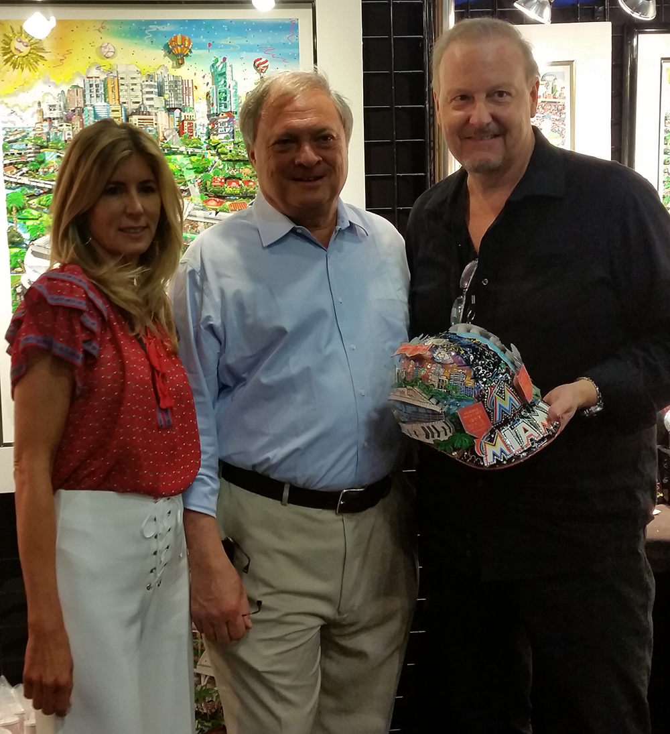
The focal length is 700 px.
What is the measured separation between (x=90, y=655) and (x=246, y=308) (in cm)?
74

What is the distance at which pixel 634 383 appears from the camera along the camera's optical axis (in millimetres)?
1405

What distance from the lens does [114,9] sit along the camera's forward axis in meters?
1.93

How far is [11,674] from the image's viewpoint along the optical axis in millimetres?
2236

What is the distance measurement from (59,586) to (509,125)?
126cm

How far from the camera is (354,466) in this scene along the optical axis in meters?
1.53

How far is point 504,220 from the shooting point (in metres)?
1.50

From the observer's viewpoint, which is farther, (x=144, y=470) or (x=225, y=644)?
(x=225, y=644)

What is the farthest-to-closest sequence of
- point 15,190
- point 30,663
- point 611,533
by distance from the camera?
point 15,190 → point 611,533 → point 30,663

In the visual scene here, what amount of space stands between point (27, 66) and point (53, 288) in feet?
3.40

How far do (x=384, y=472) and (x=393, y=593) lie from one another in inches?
11.9

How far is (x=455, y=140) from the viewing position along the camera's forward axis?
5.06ft

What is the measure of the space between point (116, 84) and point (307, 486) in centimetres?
125

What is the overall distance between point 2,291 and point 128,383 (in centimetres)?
92

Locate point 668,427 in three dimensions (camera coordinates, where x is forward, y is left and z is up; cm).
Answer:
(219, -104, -19)

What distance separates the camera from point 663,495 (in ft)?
7.23

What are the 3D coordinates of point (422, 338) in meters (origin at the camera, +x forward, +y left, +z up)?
(1.40, -0.17, 0.06)

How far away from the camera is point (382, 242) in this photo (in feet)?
5.61

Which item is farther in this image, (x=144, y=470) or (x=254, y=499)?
(x=254, y=499)

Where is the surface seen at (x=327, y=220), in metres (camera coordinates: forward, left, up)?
(1.63, 0.02, 0.34)

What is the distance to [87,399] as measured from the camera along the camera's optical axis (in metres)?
1.24

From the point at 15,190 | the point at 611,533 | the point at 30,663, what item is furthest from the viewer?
the point at 15,190

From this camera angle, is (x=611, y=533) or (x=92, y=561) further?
(x=611, y=533)
